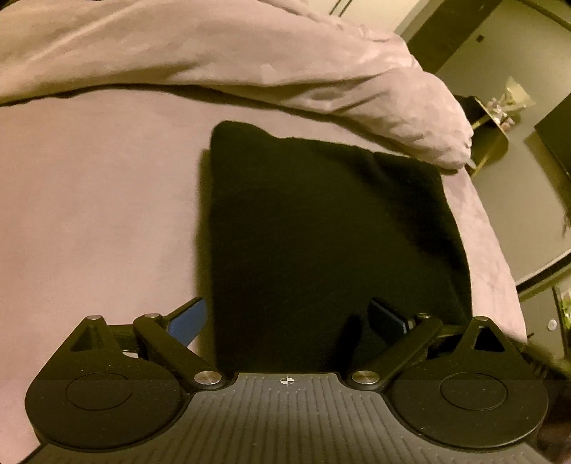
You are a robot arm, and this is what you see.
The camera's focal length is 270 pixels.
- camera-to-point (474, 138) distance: 175 centimeters
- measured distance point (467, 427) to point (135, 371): 8 centimeters
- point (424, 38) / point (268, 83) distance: 344 centimeters
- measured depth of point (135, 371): 6 centimeters
